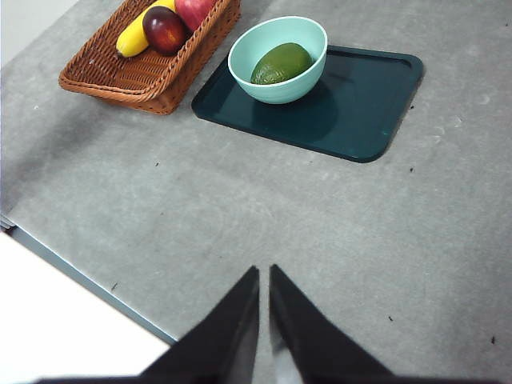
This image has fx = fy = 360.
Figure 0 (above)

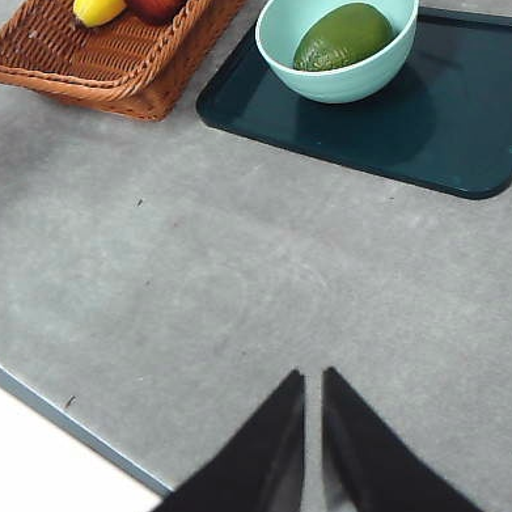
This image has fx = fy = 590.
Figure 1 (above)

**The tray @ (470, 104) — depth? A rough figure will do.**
Around 423 millimeters

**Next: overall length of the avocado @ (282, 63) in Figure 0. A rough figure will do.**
Around 74 millimeters

